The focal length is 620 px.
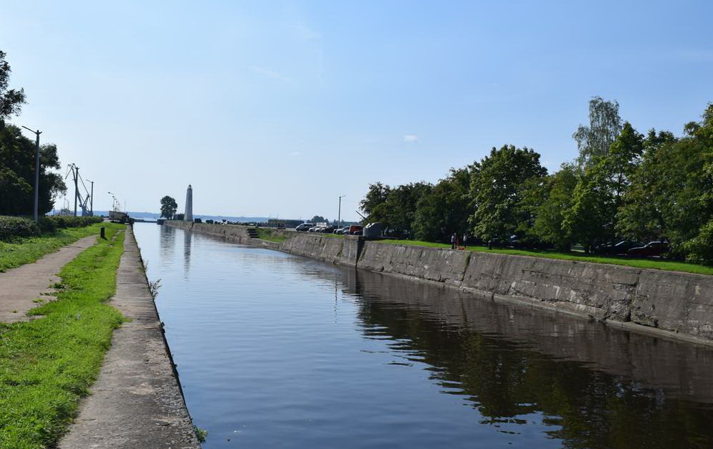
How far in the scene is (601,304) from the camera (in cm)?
2590

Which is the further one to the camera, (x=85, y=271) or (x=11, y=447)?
(x=85, y=271)

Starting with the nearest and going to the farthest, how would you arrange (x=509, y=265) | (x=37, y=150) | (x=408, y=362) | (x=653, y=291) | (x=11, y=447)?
(x=11, y=447), (x=408, y=362), (x=653, y=291), (x=509, y=265), (x=37, y=150)

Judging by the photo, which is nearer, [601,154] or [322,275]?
[322,275]

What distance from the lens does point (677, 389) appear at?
48.8 feet

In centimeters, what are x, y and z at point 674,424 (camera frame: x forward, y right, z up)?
(1206, 613, -386)

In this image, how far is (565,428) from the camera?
11.7m

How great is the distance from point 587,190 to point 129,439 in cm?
3560

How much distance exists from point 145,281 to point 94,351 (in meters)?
13.9

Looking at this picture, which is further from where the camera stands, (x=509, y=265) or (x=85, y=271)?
(x=509, y=265)

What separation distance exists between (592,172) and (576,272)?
45.2 feet

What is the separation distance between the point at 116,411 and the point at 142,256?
51.4 meters

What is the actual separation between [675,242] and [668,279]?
5.64 metres

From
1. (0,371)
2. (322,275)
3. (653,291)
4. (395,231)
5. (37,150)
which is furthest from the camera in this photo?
(395,231)

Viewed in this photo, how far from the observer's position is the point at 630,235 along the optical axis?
116 feet

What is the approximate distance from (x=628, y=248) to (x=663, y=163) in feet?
53.4

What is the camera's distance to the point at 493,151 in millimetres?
53693

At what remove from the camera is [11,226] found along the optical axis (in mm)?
40336

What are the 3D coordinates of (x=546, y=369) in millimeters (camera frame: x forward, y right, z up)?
(16528, 5046, -3852)

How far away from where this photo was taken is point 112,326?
44.5ft

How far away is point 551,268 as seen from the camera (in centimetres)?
3011

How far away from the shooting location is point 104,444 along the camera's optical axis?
22.3ft

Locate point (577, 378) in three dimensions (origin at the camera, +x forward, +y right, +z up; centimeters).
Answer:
(1565, 556, -388)
